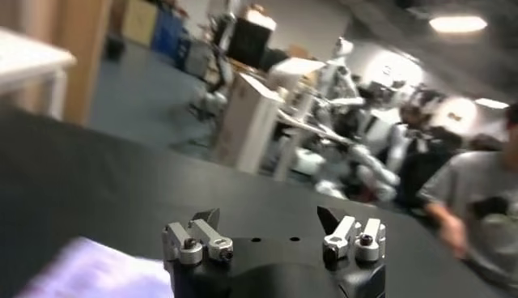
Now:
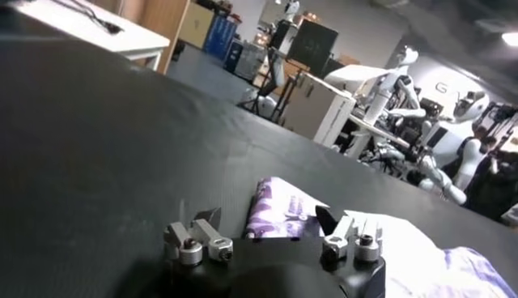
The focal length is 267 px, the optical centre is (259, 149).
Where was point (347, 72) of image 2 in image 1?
[287, 66]
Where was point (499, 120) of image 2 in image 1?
[423, 103]
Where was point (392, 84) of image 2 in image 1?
[330, 75]
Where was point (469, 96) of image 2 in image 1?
[393, 85]
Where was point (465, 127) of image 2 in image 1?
[393, 113]
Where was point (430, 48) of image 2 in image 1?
[373, 34]
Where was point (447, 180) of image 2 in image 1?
[378, 165]
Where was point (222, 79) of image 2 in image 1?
[171, 79]
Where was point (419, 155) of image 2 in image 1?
[351, 145]
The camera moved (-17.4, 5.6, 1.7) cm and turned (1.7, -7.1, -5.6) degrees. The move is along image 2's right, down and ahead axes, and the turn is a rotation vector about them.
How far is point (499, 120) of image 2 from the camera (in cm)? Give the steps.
In image 1: (423, 103)
Lens distortion: small
Corrected for the turn = (423, 103) rotated by (-1.7, 7.1, 5.6) degrees = (476, 127)
Parallax in x = 476 - 499 = -23 px
Pixels from centre = 476 - 259 = 217 px
Depth = (focal length * move right - pixels from centre * move ahead) / parallax = (267 * (-17.4) - 217 * 1.7) / (-23) = (-4645.8 - 368.9) / (-23) = -5014.7 / (-23) = 218.0 cm
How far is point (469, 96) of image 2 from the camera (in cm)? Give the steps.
In image 1: (393, 85)
Lens distortion: small
Corrected for the turn = (393, 85) rotated by (-1.7, 7.1, 5.6) degrees = (442, 105)
Parallax in x = 442 - 469 = -27 px
Pixels from centre = 442 - 259 = 183 px
Depth = (focal length * move right - pixels from centre * move ahead) / parallax = (267 * (-17.4) - 183 * 1.7) / (-27) = (-4645.8 - 311.1) / (-27) = -4956.9 / (-27) = 183.6 cm
